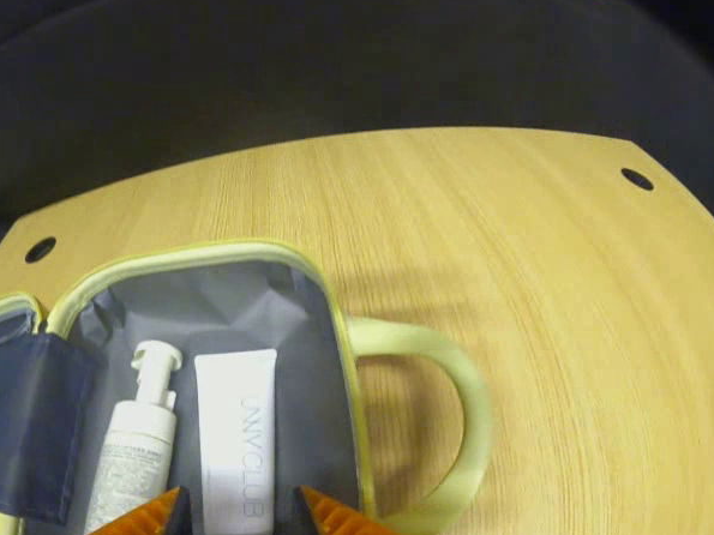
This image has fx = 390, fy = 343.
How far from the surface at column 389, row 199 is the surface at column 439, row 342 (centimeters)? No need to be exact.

22 centimeters

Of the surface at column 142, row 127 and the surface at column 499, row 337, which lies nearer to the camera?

the surface at column 499, row 337

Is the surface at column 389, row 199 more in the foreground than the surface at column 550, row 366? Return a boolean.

false

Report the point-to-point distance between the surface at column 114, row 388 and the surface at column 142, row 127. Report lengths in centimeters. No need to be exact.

37 centimeters

